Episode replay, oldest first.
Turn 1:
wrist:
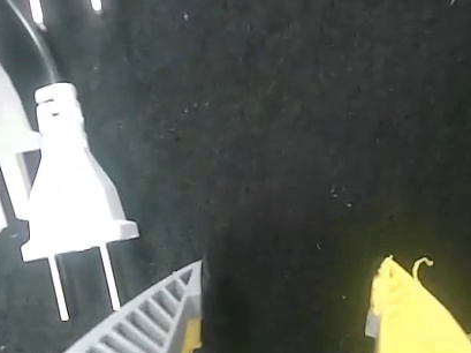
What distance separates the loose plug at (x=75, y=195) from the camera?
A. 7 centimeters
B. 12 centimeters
B
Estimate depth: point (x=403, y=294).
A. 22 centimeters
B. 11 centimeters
B
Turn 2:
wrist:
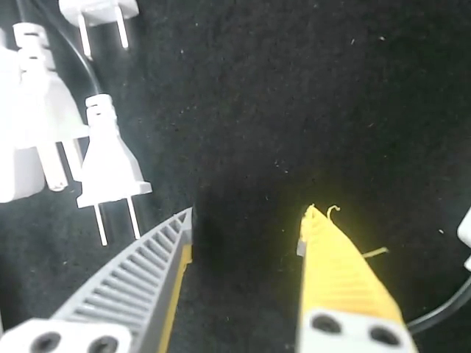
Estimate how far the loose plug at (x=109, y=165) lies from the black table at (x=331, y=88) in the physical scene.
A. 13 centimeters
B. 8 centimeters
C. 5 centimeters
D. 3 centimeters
B
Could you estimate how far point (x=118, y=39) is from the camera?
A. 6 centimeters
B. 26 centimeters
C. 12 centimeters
C
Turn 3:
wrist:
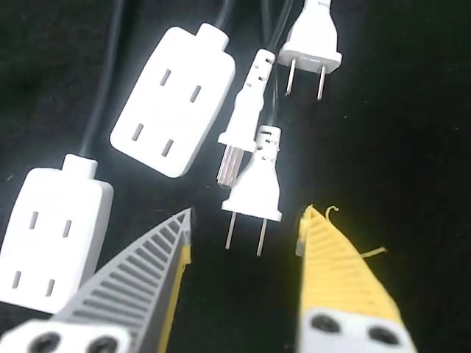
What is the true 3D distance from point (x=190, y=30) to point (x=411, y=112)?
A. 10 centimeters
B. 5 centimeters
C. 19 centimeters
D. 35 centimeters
A
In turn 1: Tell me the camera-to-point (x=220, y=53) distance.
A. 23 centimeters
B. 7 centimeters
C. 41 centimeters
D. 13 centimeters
D
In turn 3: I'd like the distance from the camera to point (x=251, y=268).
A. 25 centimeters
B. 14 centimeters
B
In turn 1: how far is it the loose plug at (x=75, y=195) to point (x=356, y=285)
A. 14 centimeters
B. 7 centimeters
B
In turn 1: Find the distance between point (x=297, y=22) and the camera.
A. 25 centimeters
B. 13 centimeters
B
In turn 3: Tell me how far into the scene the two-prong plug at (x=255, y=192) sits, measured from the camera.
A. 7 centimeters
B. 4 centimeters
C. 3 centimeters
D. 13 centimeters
D
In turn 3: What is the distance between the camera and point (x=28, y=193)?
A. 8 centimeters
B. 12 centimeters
B
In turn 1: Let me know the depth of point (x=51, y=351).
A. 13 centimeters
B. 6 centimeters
A
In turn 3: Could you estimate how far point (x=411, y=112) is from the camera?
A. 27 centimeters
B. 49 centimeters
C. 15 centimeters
C
